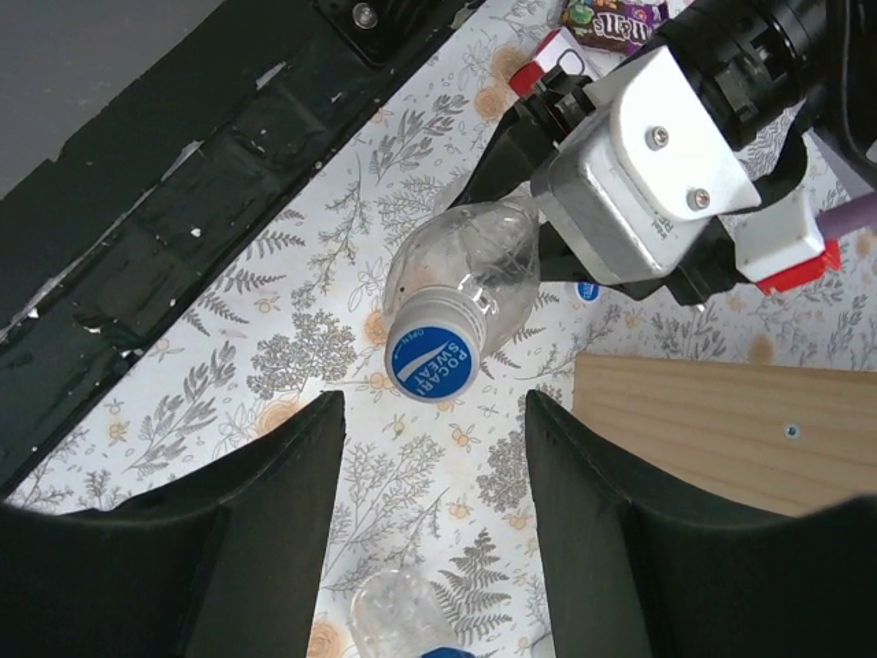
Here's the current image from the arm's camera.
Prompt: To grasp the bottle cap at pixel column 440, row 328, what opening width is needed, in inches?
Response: approximately 1.1in

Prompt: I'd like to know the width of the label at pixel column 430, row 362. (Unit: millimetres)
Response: approximately 24mm

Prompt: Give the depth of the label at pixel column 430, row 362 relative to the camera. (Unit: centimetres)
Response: approximately 16.5cm

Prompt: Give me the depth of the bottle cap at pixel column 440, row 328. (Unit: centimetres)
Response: approximately 16.1cm

